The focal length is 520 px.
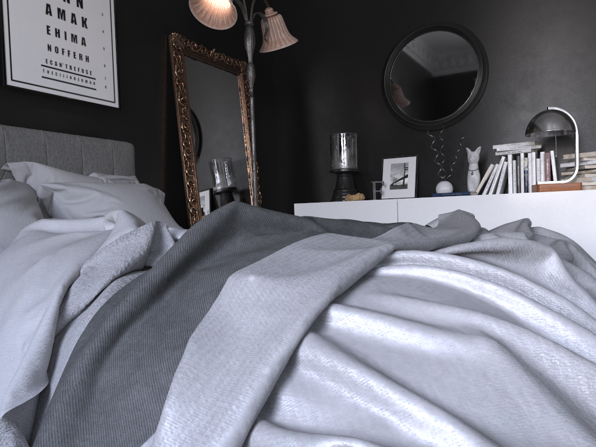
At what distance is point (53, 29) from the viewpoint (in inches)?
118

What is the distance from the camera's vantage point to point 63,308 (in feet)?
3.64

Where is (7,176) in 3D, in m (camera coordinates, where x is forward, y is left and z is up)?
(2.62, 1.47, 0.29)

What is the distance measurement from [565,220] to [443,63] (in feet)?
5.77

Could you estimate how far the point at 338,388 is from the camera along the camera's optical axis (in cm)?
70

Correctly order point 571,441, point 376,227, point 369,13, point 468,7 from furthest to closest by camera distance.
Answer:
point 369,13
point 468,7
point 376,227
point 571,441

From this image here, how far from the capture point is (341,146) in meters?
4.62

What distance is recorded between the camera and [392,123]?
4.69 meters

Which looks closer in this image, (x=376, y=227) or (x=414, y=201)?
(x=376, y=227)

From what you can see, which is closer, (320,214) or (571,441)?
(571,441)

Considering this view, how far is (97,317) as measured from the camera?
983 mm

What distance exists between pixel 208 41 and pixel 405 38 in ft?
5.63

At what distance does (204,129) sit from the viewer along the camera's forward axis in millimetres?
4123

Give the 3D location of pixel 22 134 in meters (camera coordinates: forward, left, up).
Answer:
(2.71, 1.45, 0.52)

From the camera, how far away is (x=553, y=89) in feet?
13.3

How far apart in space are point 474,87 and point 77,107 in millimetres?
3072

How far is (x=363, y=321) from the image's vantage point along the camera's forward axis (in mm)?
790

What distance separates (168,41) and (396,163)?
2174mm

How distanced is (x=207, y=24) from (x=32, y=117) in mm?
1273

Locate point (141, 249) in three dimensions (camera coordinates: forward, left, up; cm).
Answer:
(127, 39, -4)

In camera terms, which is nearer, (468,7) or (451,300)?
(451,300)

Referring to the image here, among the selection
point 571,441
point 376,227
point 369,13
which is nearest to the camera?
point 571,441

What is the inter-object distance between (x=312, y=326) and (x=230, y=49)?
4214 millimetres
